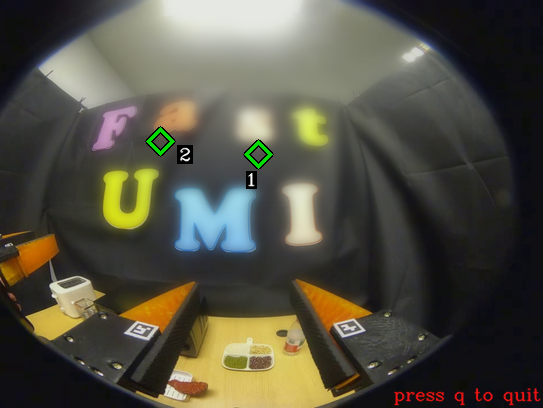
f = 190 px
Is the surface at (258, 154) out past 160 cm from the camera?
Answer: No
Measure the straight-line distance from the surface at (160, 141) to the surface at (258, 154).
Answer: ~44.5 cm
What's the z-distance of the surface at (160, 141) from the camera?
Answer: ~65.8 cm
